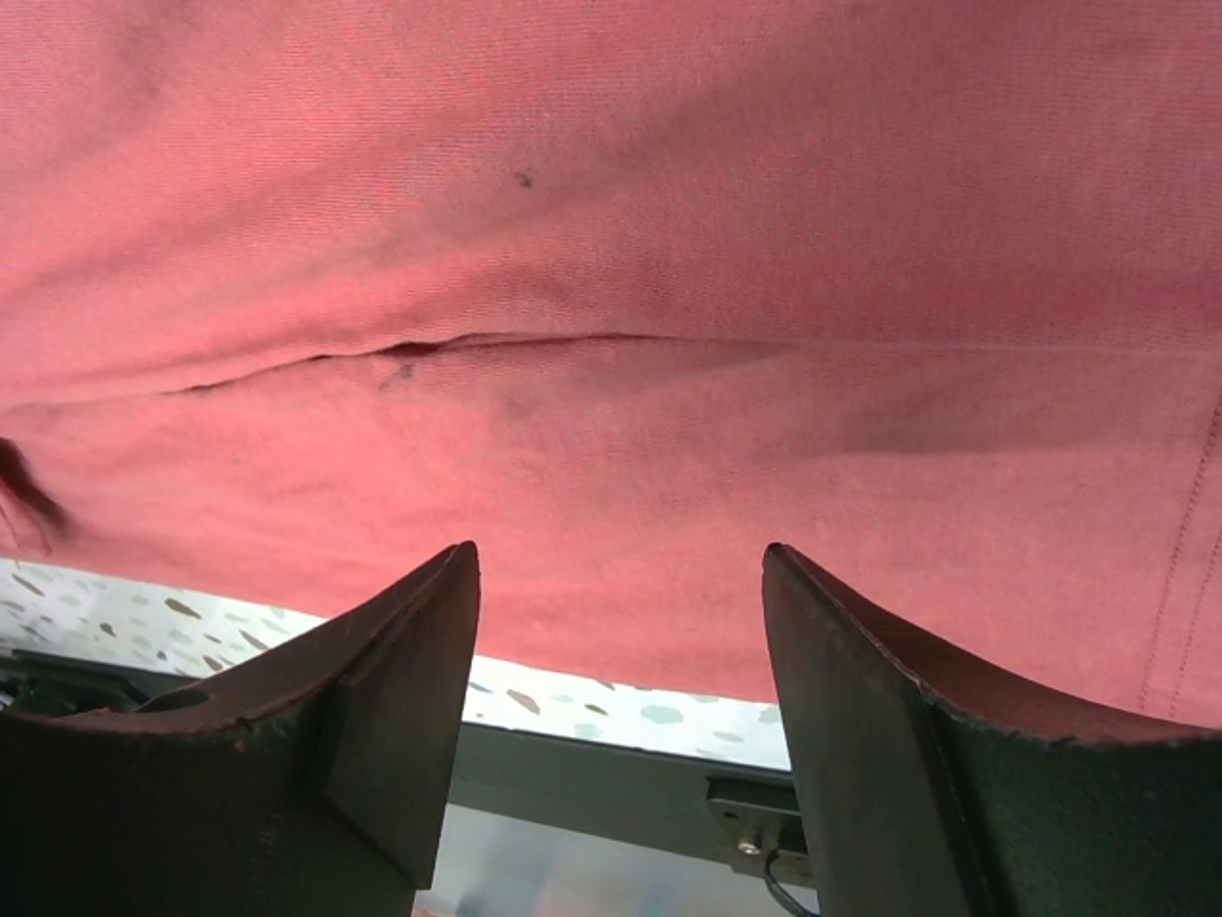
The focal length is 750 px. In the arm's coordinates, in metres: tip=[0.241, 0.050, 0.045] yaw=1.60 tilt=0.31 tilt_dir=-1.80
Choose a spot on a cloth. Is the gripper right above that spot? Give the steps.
Cloth: at (625, 295)
Where the gripper would land: (665, 442)
Gap right in the picture ≈ -0.009 m
Gap up in the picture ≈ 0.039 m
Picture right, in the arm's axes = (cos(yaw), sin(yaw)) = (cos(1.60), sin(1.60)) = (-0.029, 1.000)
Picture up, in the arm's axes = (-sin(yaw), cos(yaw)) = (-1.000, -0.029)
Move = gap right · picture right + gap up · picture up = -0.009 · (-0.029, 1.000) + 0.039 · (-1.000, -0.029) = (-0.039, -0.010) m
Goal = tip + move = (0.241, 0.050) + (-0.039, -0.010) = (0.202, 0.040) m
Length of the move = √((-0.039)² + (-0.010)²) = 0.040 m
Lined up (within 0.02 m)? 0.040 ≥ 0.02, so no
